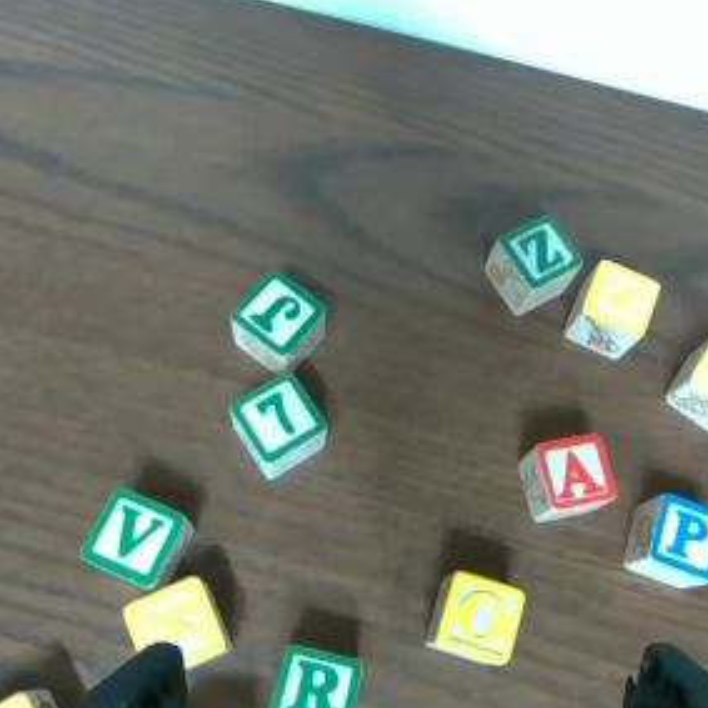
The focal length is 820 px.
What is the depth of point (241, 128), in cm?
40.3
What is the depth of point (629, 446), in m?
0.378
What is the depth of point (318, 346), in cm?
37.4
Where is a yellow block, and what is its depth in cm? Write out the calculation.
Location: (173, 616)
Edges: (135, 647), (217, 610)
Size in the image = √((217 - 135)² + (647 - 610)²) = 90 px
Actual size ≈ 3.2 cm
Distance = focal length · actual size / size in the image = 820 · 3.2 / 90 = 29.2 cm
